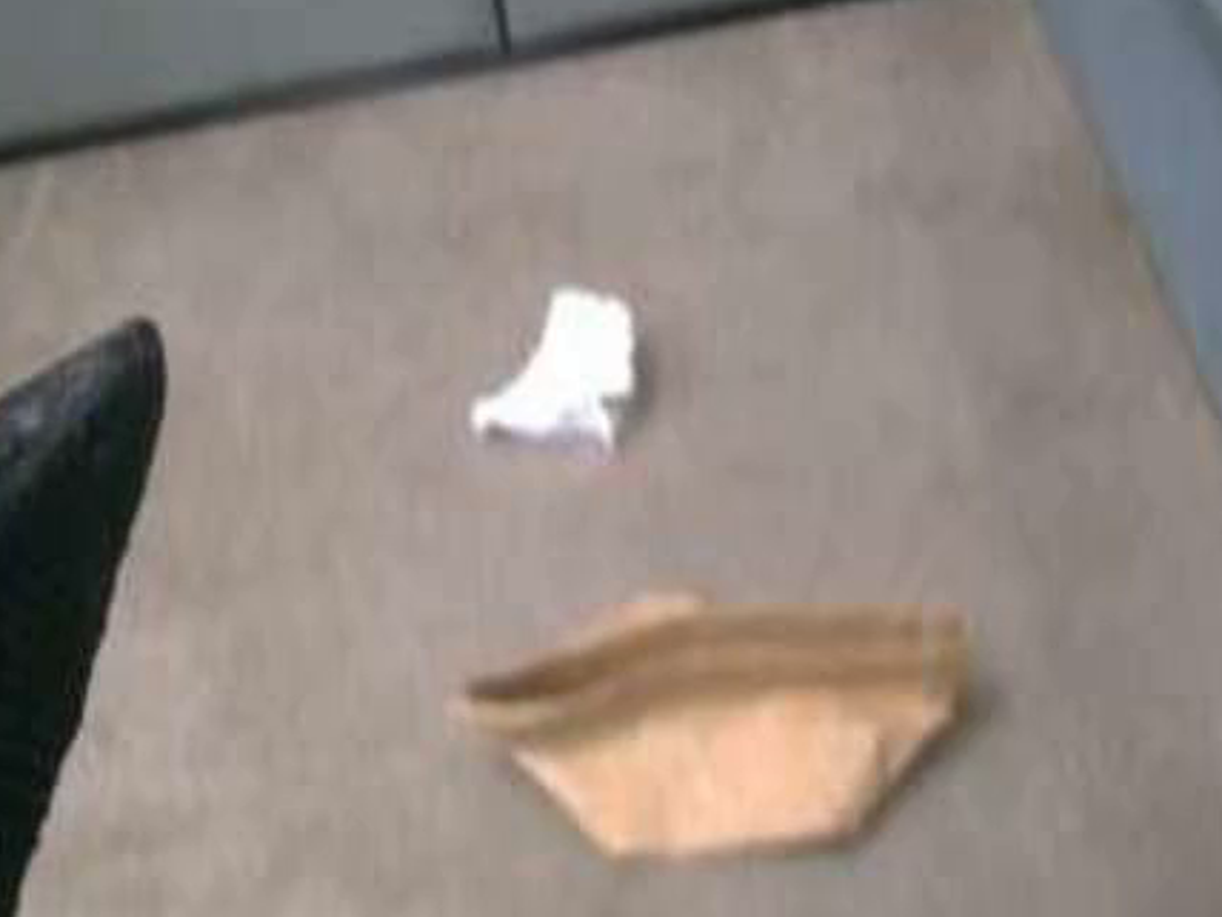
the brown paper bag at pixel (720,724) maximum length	21.6 cm
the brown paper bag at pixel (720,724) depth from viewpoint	61.9 cm
